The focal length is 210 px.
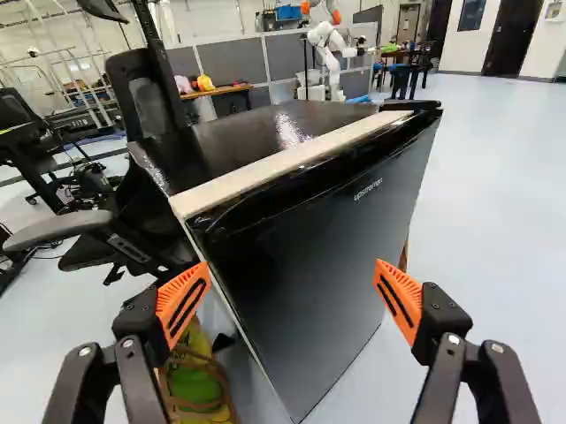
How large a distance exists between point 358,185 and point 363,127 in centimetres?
10.8

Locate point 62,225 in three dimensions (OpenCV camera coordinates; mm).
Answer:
(-572, 9, 506)

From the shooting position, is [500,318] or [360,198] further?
[500,318]

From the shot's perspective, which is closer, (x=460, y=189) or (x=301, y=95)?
(x=460, y=189)

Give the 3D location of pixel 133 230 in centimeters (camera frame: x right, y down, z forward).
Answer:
(-45.2, 2.3, 59.2)

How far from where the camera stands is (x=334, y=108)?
450 mm

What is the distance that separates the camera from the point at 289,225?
221 millimetres

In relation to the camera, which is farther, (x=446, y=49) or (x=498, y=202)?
(x=446, y=49)

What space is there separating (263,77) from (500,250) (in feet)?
10.23

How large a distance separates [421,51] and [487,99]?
1.87m

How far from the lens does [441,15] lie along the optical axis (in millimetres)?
5818

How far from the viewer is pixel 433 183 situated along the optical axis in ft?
5.35

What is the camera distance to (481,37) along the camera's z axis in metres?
4.96

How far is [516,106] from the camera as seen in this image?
3025 millimetres

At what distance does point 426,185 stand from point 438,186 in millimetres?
77

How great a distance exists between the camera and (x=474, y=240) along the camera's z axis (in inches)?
44.60

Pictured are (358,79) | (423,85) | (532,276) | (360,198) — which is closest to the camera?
(360,198)

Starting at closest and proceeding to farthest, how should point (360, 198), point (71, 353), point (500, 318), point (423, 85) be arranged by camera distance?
point (71, 353) < point (360, 198) < point (500, 318) < point (423, 85)

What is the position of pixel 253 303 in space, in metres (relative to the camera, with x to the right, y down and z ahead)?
(-0.044, 0.092, 0.238)

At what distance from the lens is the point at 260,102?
298.2 cm

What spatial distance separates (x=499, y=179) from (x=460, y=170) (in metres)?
0.27

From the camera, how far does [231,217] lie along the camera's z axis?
0.18 metres

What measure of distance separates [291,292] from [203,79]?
287.4cm
